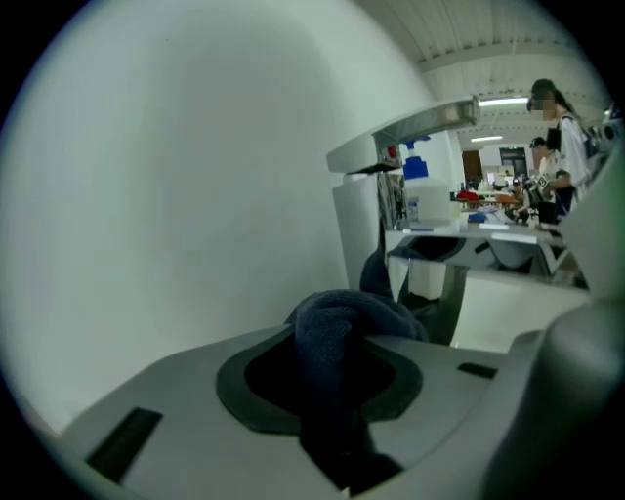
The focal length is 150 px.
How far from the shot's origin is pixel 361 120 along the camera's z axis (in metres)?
0.198

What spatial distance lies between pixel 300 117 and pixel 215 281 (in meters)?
0.187

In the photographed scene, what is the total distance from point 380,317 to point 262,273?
0.102 m

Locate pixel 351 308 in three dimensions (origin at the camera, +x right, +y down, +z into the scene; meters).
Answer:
(0.022, 0.035, 0.086)

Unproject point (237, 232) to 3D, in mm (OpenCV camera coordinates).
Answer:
(-63, -15, 111)

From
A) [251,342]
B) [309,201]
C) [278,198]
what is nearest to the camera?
[251,342]

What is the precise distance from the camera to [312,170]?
5.89 inches

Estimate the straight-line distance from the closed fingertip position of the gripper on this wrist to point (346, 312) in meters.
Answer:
0.034

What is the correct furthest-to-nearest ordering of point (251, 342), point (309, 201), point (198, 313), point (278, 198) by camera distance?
point (309, 201) → point (278, 198) → point (198, 313) → point (251, 342)

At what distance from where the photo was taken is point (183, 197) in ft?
0.264

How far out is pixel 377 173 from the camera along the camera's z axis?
0.266 ft

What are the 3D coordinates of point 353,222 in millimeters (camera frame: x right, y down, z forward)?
(28, -21, 104)

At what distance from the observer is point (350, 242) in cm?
11.3

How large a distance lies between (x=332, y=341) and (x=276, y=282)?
0.082 meters

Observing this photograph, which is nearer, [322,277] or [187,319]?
[187,319]

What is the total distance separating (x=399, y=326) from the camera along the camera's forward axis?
8.1cm

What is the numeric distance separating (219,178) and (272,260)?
3.29 inches

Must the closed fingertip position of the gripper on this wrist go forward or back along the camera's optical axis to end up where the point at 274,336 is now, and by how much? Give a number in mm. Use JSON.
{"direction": "back", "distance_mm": 33}

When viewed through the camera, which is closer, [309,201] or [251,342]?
[251,342]

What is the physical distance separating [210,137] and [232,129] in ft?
0.067

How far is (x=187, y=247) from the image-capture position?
8.7 cm

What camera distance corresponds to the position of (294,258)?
149mm

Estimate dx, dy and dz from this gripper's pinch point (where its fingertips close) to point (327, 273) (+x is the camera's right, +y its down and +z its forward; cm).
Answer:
(0.8, -2.5, 6.9)

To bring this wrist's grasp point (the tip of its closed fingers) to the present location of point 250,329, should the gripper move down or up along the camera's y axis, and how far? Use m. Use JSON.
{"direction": "down", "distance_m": 0.022}

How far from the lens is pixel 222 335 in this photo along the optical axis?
0.350 ft
